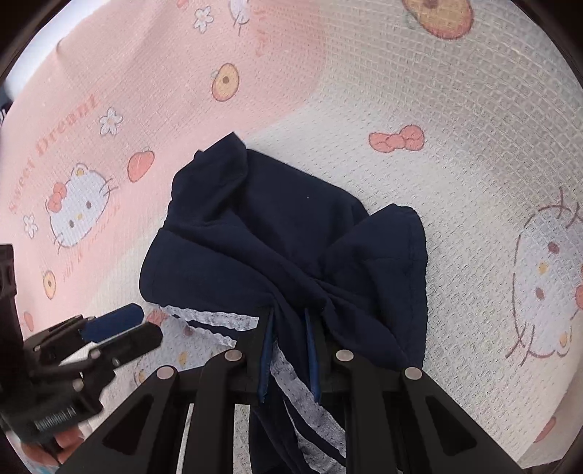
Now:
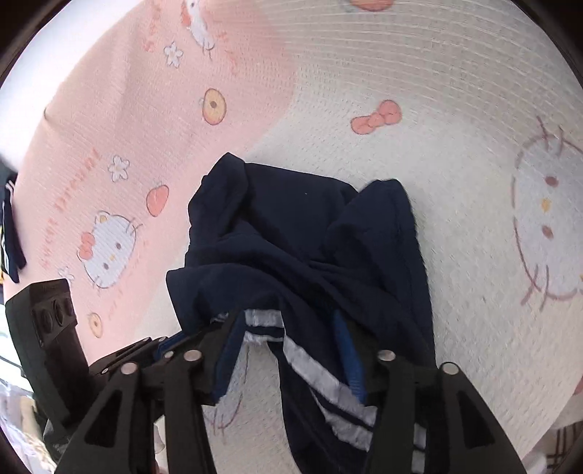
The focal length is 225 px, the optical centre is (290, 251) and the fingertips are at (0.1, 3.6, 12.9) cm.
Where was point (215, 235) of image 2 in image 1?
[199, 217]
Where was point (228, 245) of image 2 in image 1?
[213, 232]
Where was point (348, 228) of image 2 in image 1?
[356, 248]
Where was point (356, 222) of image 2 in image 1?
[366, 243]
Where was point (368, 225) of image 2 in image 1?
[378, 250]
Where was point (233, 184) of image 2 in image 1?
[230, 167]
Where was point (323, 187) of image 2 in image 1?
[331, 196]
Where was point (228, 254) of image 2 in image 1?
[212, 242]
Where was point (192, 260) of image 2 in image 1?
[166, 238]
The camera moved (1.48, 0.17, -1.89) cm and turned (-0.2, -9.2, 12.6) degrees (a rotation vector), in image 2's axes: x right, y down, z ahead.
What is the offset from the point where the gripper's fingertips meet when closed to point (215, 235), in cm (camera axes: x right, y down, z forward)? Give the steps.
In image 1: (199, 217)
Lens distortion: too large to triangulate
Depth ≈ 16.7 cm
Right of the camera ≈ -5.8 cm
Down from the camera ≈ -1.3 cm
Offset = (right, down, depth) − fingertips = (-5.8, -1.3, 16.7) − (0.1, 3.6, 12.9) = (-5.9, -4.9, 3.8) cm
Between the fingers? no
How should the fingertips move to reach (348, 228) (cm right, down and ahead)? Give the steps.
In image 1: (356, 248)
Lens distortion: small
Without the rotation = (356, 248) rotated by (0.2, 9.2, -12.6) degrees = (395, 228)
Shift in x = 395 − 348 = 47 px
Pixels from centre = 395 − 290 = 105 px
Depth = (focal length × move right − pixels from centre × move ahead) / shift = (225 × 1.48 − 105 × (-1.89)) / 47 = (333 − (-198.45)) / 47 = 531.45 / 47 = 11.3 cm
Right of the camera = (x − centre x) × depth / focal length = (348 − 290) × 11.3 / 225 = 2.9 cm
Down from the camera = (y − centre y) × depth / focal length = (228 − 251) × 11.3 / 225 = -1.2 cm
Offset = (right, down, depth) − fingertips = (2.9, -1.2, 11.3) − (0.1, 3.6, 12.9) = (2.8, -4.8, -1.6) cm
Between the fingers? no
